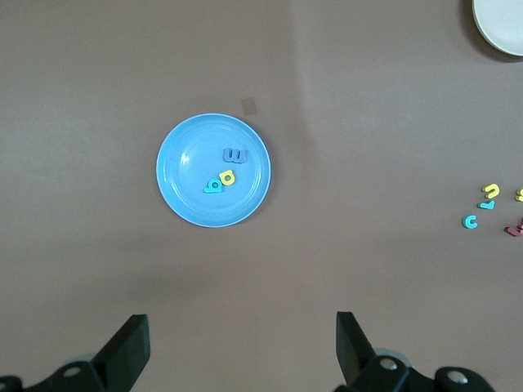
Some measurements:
Please estimate how far the blue plate at (189, 196) lies ahead of the gripper tips along its pointing axis.
Answer:
411 millimetres
Which horizontal and vertical shift centers the end effector on the blue plate at (189, 196)?
Answer:
125 millimetres left; 30 millimetres up
